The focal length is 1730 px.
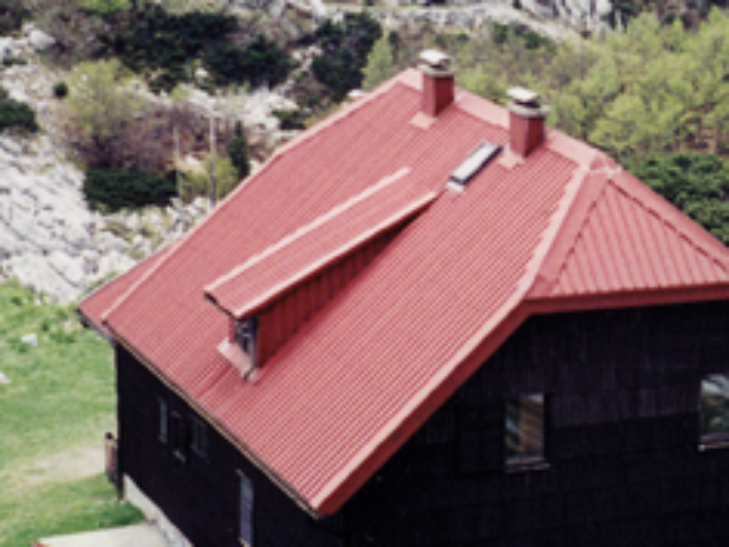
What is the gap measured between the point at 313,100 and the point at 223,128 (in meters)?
5.33

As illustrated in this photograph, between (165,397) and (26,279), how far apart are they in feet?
73.3

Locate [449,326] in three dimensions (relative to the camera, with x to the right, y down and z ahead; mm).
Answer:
(1085, 664, 22021)

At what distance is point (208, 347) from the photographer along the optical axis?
26.1m

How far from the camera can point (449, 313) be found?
2226 centimetres

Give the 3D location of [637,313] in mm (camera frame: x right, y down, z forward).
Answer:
(3462, 504, 21785)

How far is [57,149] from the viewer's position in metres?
59.1

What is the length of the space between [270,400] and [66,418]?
13019 mm

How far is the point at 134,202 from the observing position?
56558 mm

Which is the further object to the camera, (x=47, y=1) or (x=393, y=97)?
(x=47, y=1)

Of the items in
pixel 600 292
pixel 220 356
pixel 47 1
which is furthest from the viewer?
pixel 47 1

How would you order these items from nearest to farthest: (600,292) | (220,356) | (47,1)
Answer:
(600,292)
(220,356)
(47,1)

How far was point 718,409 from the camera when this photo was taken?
22558 millimetres

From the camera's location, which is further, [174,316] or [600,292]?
[174,316]

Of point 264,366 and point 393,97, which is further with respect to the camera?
point 393,97

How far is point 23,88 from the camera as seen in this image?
6298cm

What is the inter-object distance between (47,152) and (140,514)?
30.4 m

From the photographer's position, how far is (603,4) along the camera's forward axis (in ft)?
261

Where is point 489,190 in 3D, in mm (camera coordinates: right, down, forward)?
(1771, -1175, 24477)

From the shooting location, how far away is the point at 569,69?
7115 centimetres

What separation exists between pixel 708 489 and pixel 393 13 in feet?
182

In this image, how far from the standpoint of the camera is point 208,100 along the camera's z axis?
66.2 meters

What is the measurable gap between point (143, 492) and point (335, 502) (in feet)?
33.2
